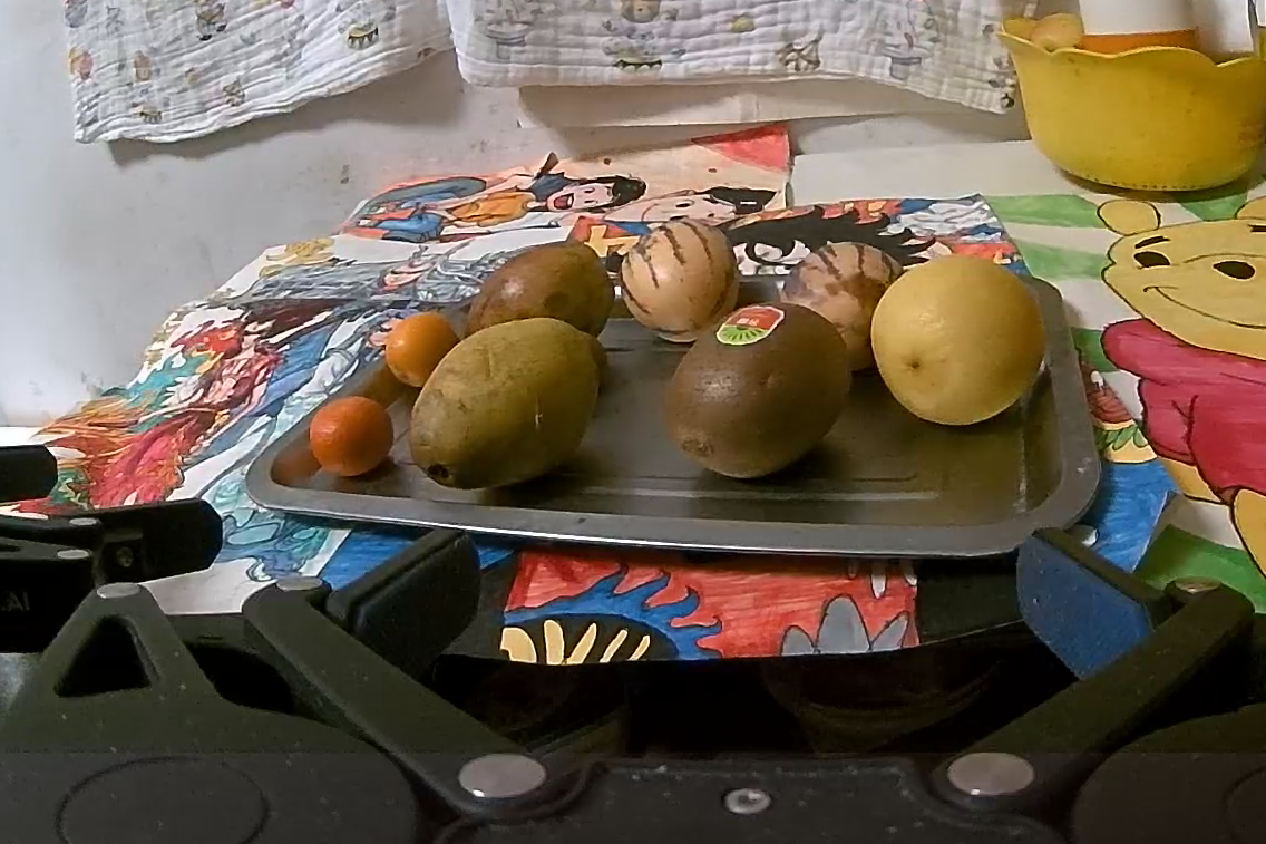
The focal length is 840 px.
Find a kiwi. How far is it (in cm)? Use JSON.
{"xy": [760, 389], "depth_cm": 24.3}
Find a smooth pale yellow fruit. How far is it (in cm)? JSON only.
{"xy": [958, 328], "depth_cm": 25.1}
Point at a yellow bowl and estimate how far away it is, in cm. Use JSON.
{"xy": [1157, 117], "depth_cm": 43.7}
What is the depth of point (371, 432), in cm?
29.2
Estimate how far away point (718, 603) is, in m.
0.216
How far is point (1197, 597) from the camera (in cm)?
8.4
